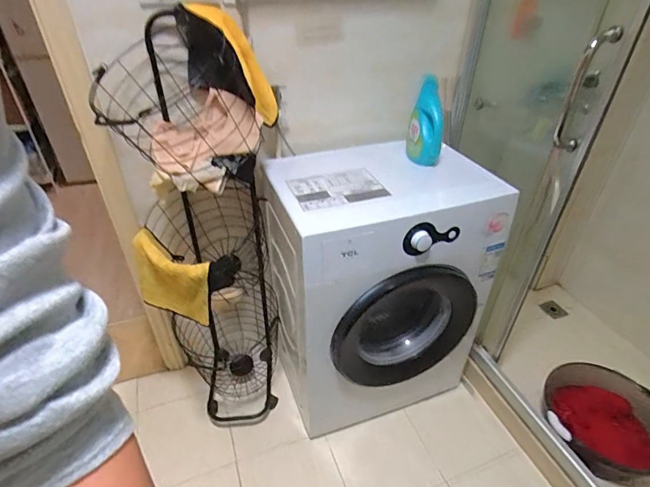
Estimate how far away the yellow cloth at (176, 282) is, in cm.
105.1
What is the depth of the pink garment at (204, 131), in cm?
101.6
